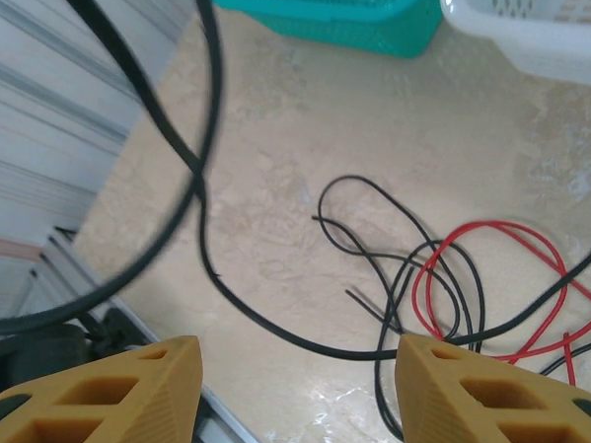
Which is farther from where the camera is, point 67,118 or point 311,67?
point 67,118

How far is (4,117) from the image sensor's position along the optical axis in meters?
0.508

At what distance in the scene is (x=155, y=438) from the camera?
0.225 feet

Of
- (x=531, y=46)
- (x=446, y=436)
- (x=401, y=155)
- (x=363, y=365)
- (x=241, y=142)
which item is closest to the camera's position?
(x=446, y=436)

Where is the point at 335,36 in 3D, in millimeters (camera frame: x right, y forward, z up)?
(40, 380, 183)

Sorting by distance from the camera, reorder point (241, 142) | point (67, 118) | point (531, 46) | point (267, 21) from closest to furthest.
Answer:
point (531, 46)
point (267, 21)
point (241, 142)
point (67, 118)

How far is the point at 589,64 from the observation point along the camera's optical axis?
0.235 metres

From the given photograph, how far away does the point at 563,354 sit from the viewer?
0.830 feet

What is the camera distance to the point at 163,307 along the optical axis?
0.447 metres

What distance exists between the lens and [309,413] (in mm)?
329

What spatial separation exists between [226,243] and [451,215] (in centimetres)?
23.2

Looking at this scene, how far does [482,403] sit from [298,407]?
0.961 feet

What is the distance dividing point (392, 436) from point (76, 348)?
271mm

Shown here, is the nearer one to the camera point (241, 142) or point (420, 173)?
point (420, 173)

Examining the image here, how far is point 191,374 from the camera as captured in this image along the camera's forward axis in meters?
0.089

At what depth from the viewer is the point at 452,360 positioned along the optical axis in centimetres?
7.7

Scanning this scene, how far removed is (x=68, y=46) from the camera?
20.83 inches

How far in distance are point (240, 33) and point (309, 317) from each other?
378mm

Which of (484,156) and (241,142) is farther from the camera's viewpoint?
(241,142)

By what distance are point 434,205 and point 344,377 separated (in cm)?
16.0

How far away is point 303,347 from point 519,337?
171mm

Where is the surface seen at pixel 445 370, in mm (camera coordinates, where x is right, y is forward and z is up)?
(28, 74, -28)

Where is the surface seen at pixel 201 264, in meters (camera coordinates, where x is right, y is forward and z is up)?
(-0.104, 0.433, -0.048)
